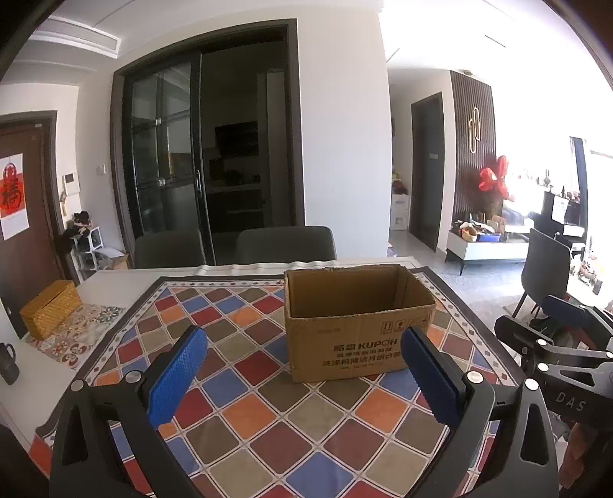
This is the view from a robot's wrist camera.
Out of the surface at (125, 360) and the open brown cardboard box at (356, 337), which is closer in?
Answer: The open brown cardboard box at (356, 337).
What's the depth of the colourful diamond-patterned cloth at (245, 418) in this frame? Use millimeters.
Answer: Around 300 mm.
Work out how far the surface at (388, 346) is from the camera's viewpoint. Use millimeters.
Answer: Around 337 mm.
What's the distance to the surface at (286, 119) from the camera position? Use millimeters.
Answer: Around 1373 mm.
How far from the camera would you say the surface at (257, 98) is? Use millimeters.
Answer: Around 1429 mm.
